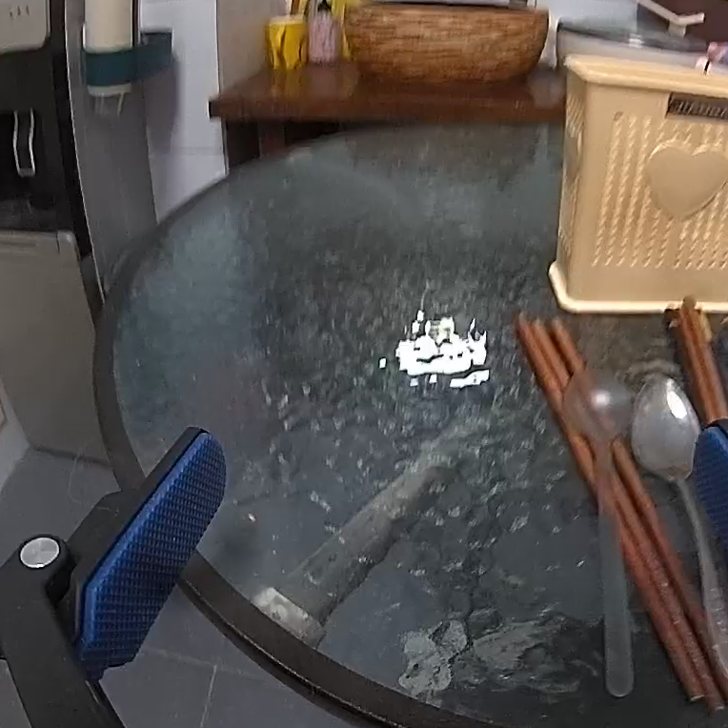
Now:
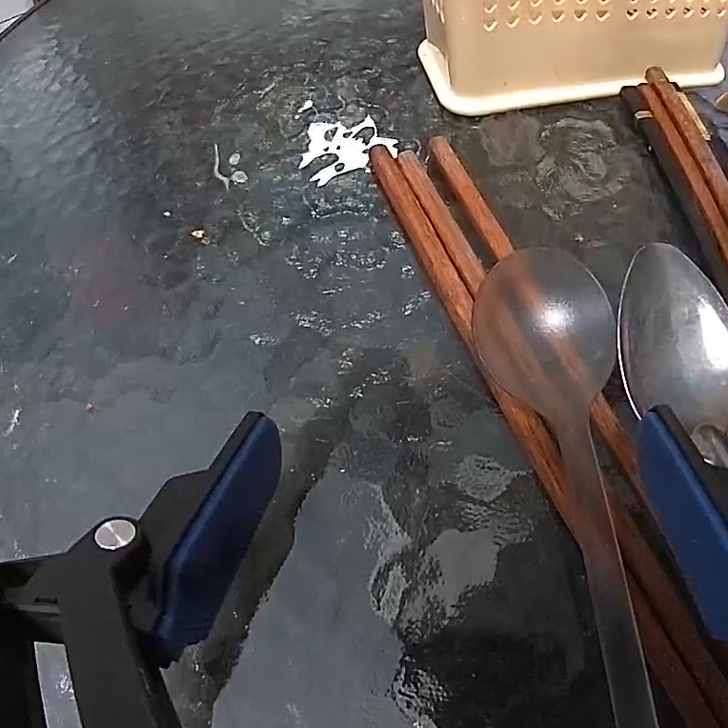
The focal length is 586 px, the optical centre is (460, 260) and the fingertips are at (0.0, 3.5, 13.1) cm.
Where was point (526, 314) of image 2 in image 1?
[588, 399]
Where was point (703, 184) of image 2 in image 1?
[700, 366]
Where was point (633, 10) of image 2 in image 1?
[677, 260]
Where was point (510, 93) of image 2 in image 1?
[601, 303]
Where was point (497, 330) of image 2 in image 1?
[572, 403]
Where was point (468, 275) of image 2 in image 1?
[562, 382]
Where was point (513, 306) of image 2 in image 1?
[581, 396]
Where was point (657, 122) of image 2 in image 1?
[682, 329]
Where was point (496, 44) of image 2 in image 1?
[597, 273]
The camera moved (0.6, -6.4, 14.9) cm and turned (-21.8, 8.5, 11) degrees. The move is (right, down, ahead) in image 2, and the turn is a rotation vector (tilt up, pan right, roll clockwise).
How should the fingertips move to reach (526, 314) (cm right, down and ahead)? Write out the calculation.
Match in image 1: (588, 399)
Lens distortion: small
With the camera's turn undone = (588, 399) rotated by (21.8, -8.5, -11) degrees = (500, 155)
Shift in y = 155 − 314 = -159 px
Pixels from centre = 155 − 260 = -105 px
Depth = (focal length × move down − pixels from centre × move ahead) ÷ shift = (586 × (-6.4) − (-105) × 14.9) ÷ (-159) = (-3750.4 − (-1564.5)) ÷ (-159) = -2185.9 ÷ (-159) = 13.7 cm
Right of the camera = (x − centre x) × depth ÷ focal length = (526 − 460) × 13.7 ÷ 586 = 1.5 cm
Down from the camera = (y − centre y) × depth ÷ focal length = (314 − 260) × 13.7 ÷ 586 = 1.3 cm
Offset = (right, down, depth) − fingertips = (1.5, 1.3, 13.7) − (0.0, 3.5, 13.1) = (1.5, -2.2, 0.6) cm
Between the fingers? no
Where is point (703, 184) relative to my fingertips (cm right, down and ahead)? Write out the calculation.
Match in image 1: (700, 366)
Lens distortion: too large to triangulate
Depth ≈ 18.7 cm
Right of the camera ≈ 8.3 cm
Down from the camera ≈ -2.6 cm
Offset = (right, down, depth) − fingertips = (8.3, -2.6, 18.7) − (0.0, 3.5, 13.1) = (8.3, -6.1, 5.6) cm
Between the fingers? no
